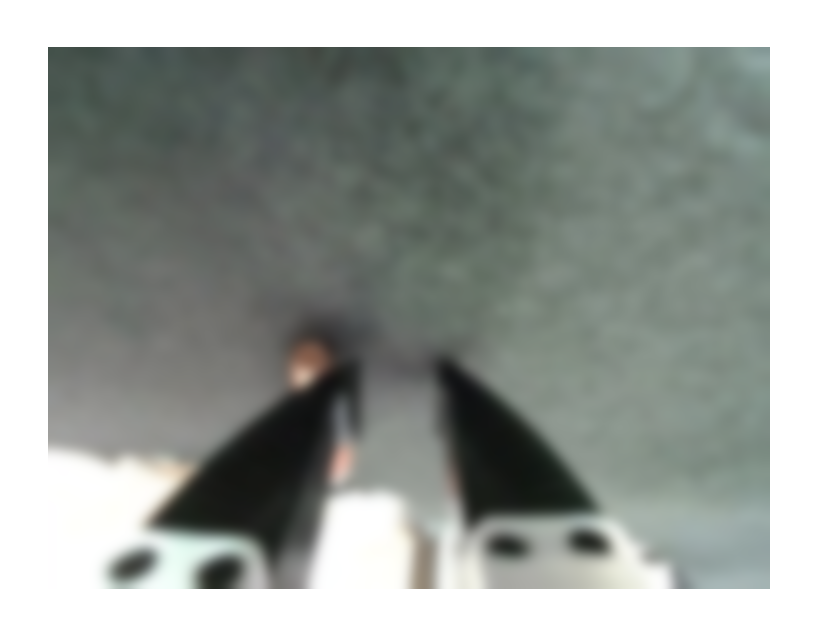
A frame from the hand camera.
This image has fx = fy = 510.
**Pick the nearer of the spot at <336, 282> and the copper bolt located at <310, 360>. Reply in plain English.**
Depth-wise, of the spot at <336, 282> and the copper bolt located at <310, 360>, the nearer is the spot at <336, 282>.

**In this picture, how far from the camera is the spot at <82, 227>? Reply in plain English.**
Along the camera's viewing axis, the spot at <82, 227> is 10.5cm out.

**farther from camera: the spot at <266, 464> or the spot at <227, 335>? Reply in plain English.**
Between the spot at <227, 335> and the spot at <266, 464>, the one that lies farther from the camera is the spot at <227, 335>.

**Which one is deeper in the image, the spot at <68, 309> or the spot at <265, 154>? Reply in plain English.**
From the camera's viewpoint, the farther of the spot at <265, 154> and the spot at <68, 309> is the spot at <68, 309>.

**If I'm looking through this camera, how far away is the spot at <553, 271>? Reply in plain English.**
The spot at <553, 271> lies at roughly 9.2cm from the camera.

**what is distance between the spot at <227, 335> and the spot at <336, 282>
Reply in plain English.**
The direct distance between the spot at <227, 335> and the spot at <336, 282> works out to 4.7cm.

